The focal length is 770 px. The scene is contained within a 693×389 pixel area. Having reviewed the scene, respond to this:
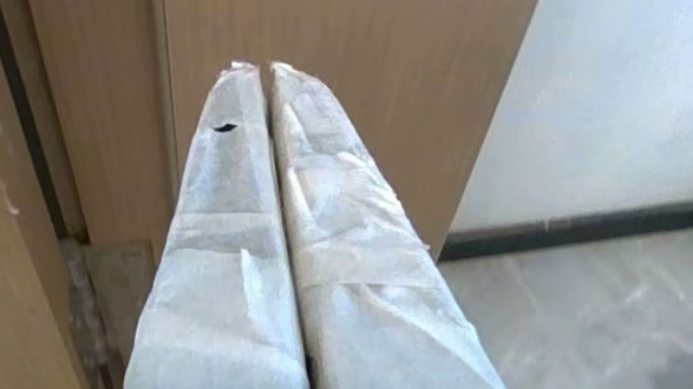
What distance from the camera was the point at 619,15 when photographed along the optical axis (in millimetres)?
681

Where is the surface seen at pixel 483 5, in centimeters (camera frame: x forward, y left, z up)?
(39.3, -6.5, 9.3)

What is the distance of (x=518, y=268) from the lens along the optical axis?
0.94m

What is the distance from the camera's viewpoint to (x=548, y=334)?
2.930 feet

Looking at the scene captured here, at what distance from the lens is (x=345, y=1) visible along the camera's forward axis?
366 mm

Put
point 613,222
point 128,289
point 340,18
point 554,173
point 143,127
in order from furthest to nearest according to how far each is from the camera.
point 613,222, point 554,173, point 128,289, point 143,127, point 340,18

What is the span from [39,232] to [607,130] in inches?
23.25

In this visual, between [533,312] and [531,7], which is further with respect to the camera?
[533,312]

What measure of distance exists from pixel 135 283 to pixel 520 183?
1.489 ft

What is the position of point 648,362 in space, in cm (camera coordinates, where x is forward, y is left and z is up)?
(89.1, -30.4, -17.1)

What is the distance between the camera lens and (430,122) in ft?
1.50

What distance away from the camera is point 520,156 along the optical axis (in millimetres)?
817

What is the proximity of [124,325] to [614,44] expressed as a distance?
47.7 cm

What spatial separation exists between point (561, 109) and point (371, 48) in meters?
0.41

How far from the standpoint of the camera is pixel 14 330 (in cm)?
43.0

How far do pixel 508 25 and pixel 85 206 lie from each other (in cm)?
27.3

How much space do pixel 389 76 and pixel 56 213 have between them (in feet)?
0.69

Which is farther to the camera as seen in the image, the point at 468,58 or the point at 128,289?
the point at 128,289

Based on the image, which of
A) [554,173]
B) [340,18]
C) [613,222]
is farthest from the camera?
[613,222]

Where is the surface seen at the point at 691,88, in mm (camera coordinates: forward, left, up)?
(791, -315, 101)

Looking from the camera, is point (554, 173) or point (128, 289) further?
point (554, 173)

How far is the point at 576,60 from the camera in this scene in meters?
0.71

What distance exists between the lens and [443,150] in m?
0.48
